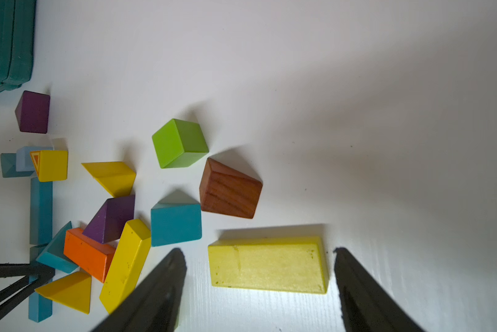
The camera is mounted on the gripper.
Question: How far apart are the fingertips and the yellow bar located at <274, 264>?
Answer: Roughly 56 mm.

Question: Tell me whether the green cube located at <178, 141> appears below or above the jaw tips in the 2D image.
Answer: Above.

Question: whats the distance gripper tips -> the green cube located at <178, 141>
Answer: Roughly 107 mm.

